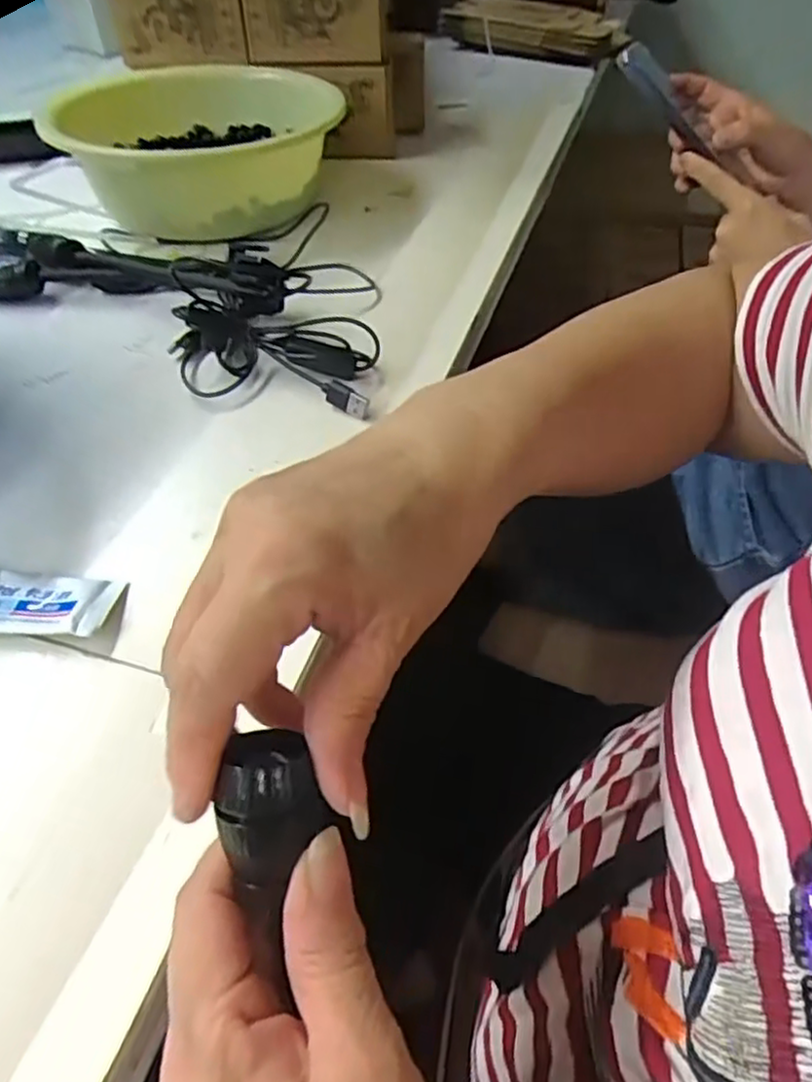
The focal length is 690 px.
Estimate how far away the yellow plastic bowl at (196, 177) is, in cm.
58.4
